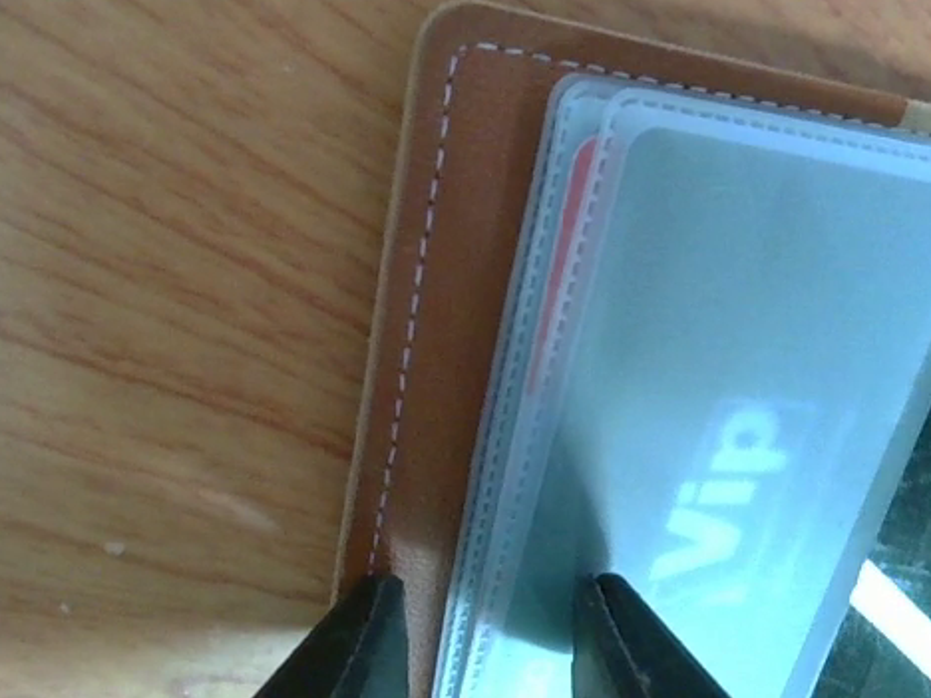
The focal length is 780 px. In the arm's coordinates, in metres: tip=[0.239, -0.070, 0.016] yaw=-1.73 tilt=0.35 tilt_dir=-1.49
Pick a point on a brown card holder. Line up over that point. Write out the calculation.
Brown card holder: pixel (490, 62)
Where the gripper would land: (488, 623)
Offset right in the image ≈ 0.002 m
Offset up in the image ≈ 0.065 m
Image right, in the arm's axes = (cos(yaw), sin(yaw)) = (cos(-1.73), sin(-1.73)) = (-0.159, -0.987)
Image up, in the arm's axes = (-sin(yaw), cos(yaw)) = (0.987, -0.159)
Move = offset right · image right + offset up · image up = 0.002 · (-0.159, -0.987) + 0.065 · (0.987, -0.159) = (0.064, -0.012) m
Goal = tip + move = (0.239, -0.070) + (0.064, -0.012) = (0.303, -0.082) m
Distance to move = √(0.064² + (-0.012)²) = 0.065 m
Already lined up (within 0.02 m)? 0.065 ≥ 0.02, so no
